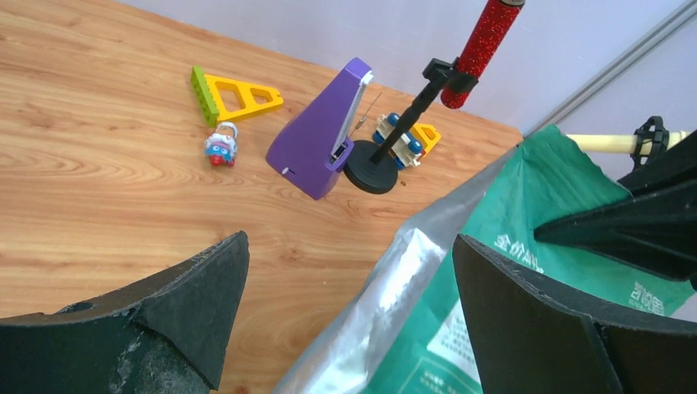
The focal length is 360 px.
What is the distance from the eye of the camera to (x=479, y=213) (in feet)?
0.668

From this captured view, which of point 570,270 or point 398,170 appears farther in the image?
point 398,170

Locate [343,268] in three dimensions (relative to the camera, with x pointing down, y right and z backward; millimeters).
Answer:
(97, -16, -503)

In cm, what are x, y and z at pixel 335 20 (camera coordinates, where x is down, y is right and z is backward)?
(-33.5, -3.6, -65.9)

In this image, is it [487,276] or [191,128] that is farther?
[191,128]

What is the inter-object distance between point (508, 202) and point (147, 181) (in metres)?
0.419

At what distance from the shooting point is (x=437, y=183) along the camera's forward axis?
2.313 feet

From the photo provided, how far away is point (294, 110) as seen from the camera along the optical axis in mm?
629

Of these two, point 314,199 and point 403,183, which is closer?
point 314,199

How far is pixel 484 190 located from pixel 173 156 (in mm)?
418

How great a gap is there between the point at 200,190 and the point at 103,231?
11.8cm

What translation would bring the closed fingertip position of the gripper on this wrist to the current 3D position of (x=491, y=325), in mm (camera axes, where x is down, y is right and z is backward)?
(22, 44, 39)

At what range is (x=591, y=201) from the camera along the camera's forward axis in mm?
198

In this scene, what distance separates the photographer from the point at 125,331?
6.7 cm

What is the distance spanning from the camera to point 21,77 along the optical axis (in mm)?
437

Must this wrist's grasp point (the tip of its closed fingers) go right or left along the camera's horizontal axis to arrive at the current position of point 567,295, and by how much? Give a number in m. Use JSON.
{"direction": "right", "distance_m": 0.054}

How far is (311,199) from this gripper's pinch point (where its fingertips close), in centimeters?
39.9

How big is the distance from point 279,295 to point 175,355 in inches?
14.35

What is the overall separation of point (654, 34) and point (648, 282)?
847mm

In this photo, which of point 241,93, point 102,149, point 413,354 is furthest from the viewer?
point 241,93

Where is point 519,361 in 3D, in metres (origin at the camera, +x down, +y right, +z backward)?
(0.042, 0.043, -0.092)

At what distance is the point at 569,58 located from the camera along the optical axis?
0.816 metres

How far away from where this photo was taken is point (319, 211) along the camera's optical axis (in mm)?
537

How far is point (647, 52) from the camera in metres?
0.796

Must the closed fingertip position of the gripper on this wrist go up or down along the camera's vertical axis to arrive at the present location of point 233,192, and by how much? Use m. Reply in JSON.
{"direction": "up", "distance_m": 0.028}

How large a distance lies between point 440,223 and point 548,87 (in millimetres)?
833

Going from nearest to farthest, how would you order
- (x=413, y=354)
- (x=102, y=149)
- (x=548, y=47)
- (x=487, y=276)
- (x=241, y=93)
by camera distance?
(x=487, y=276) < (x=413, y=354) < (x=102, y=149) < (x=241, y=93) < (x=548, y=47)
